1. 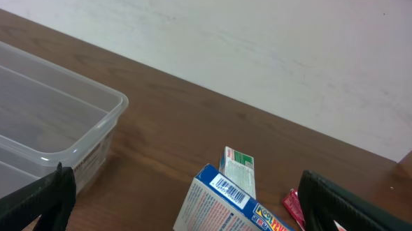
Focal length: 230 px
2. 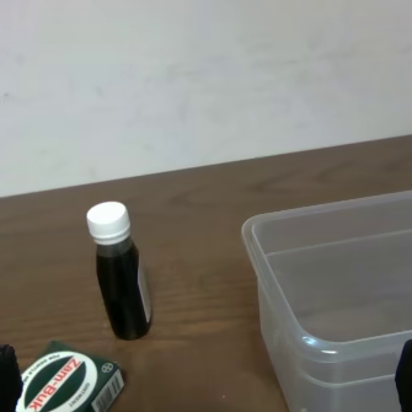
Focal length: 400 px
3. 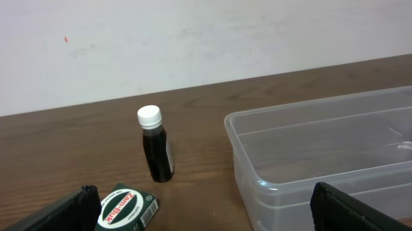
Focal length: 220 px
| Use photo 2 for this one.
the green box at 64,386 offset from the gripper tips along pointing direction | 5.0 inches |
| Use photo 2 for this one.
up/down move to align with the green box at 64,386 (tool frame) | Down: 6.0 inches |
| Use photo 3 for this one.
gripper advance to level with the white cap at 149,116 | 7.6 inches |
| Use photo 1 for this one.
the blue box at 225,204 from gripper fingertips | 4.5 inches |
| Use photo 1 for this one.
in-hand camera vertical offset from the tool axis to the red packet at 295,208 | Down: 8.0 inches |
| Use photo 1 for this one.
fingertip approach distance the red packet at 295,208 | 6.5 inches |
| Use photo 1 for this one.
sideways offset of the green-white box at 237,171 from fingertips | Right: 3.0 inches |
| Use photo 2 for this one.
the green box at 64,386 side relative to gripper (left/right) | Left |
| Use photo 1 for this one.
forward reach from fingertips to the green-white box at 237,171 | 7.6 inches |
